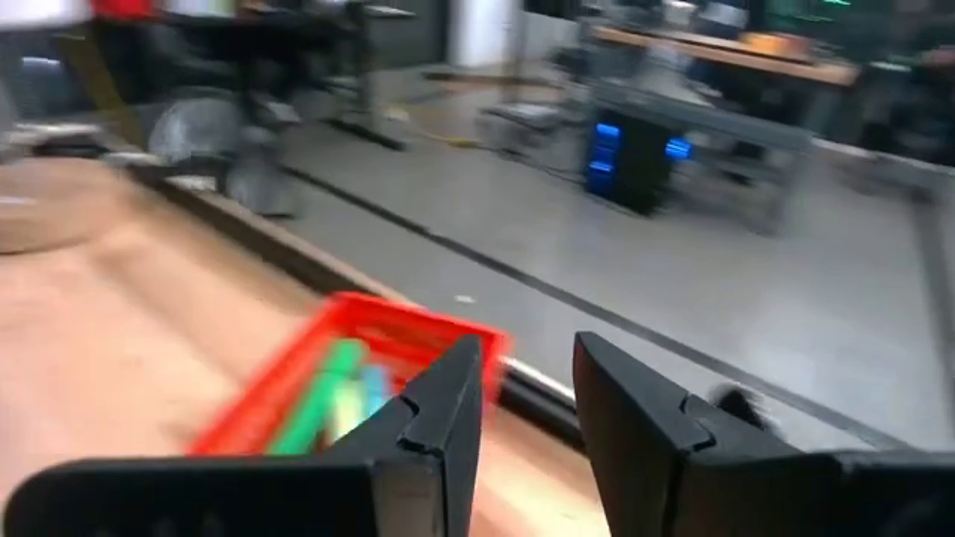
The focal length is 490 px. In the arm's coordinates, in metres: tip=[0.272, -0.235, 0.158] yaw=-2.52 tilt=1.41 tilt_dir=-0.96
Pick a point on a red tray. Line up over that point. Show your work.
Red tray: pixel (343, 372)
Going straight down, the gripper lands: below the picture
Error right in the picture: about -0.088 m
Error up in the picture: about 0.132 m
Picture right, in the arm's axes = (cos(yaw), sin(yaw)) = (cos(-2.52), sin(-2.52)) = (-0.813, -0.582)
Picture up, in the arm's axes = (-sin(yaw), cos(yaw)) = (0.582, -0.813)
Move = error right * picture right + error up * picture up = -0.088 * (-0.813, -0.582) + 0.132 * (0.582, -0.813) = (0.148, -0.056) m
New position = tip + move = (0.272, -0.235) + (0.148, -0.056) = (0.420, -0.291) m
Length of the move = sqrt(0.148^2 + (-0.056)^2) = 0.158 m
Already lined up (within 0.02 m)? 0.158 >= 0.02, so no
